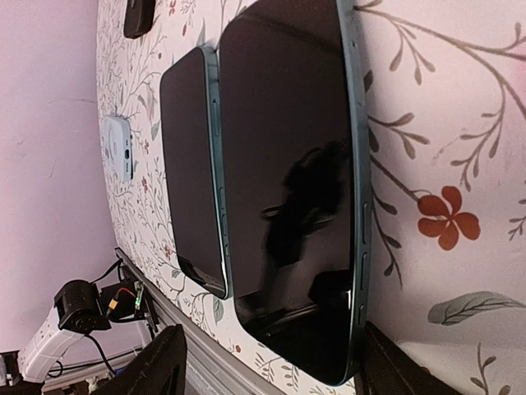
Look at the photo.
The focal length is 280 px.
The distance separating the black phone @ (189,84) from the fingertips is 134 mm.
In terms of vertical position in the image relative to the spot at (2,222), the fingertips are further down.
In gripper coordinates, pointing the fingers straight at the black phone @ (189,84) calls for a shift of 43 mm left and 82 mm up.
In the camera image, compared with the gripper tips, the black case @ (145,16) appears higher.
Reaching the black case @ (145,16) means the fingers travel 107 mm left, 148 mm up and 187 mm forward.
